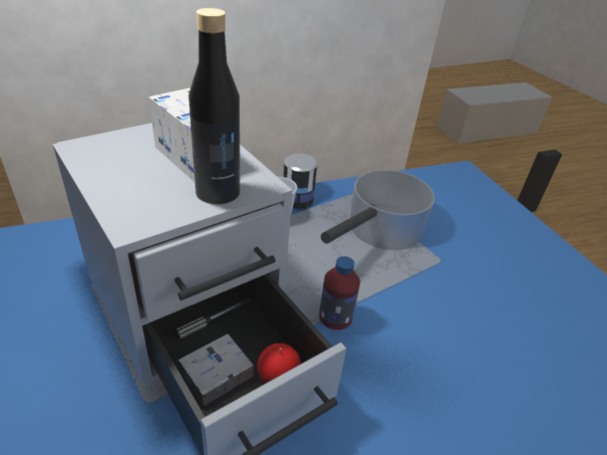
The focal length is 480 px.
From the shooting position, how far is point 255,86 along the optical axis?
4.264 ft

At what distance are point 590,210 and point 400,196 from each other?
1949 millimetres

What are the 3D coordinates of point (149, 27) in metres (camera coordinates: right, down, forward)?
(-0.358, -0.466, 1.118)

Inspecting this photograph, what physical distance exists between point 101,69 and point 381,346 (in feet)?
2.950

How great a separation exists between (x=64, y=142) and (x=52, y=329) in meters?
0.307

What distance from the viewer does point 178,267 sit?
0.607 meters

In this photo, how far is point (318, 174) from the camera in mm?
1566

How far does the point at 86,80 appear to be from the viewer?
113.8 cm

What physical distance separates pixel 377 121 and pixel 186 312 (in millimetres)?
960

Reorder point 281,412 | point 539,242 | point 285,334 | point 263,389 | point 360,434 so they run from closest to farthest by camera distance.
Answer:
1. point 263,389
2. point 281,412
3. point 360,434
4. point 285,334
5. point 539,242

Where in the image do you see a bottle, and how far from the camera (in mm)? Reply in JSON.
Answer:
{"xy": [214, 114], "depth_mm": 552}

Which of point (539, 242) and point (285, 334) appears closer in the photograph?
point (285, 334)

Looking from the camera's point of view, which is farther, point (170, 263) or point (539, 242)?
point (539, 242)

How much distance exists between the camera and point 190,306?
82.4 centimetres

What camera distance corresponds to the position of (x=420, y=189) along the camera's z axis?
1.065 meters

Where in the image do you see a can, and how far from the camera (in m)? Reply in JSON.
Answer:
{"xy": [302, 177], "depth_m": 1.044}

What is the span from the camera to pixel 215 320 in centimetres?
80.5

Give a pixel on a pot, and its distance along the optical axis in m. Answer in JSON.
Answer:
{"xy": [388, 199], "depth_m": 1.125}

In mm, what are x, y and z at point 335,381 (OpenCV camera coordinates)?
(46, 219, 682)

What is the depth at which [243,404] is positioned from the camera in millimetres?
566
